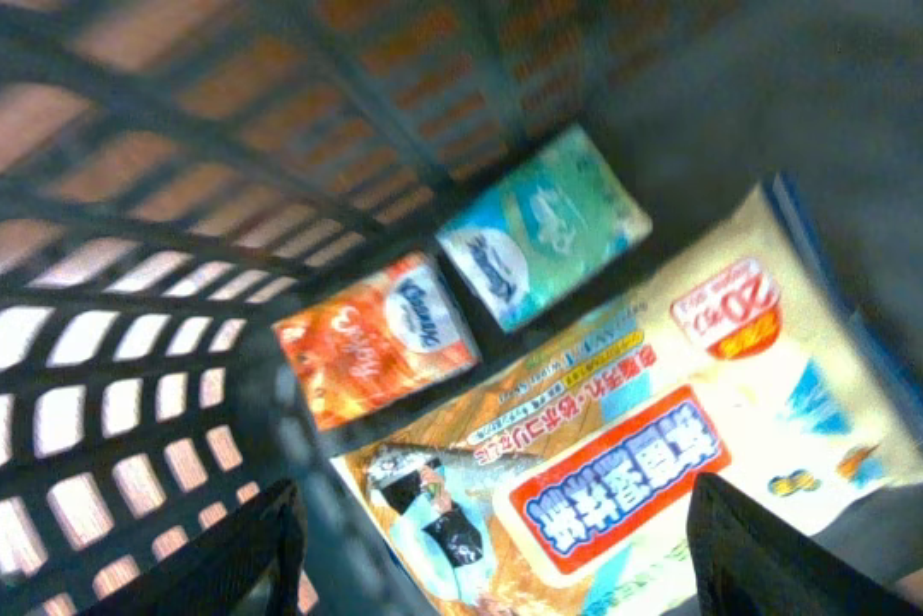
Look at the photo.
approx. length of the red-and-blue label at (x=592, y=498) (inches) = 3
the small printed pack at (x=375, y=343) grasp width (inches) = 2
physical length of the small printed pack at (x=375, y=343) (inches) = 3
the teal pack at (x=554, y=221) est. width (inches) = 3
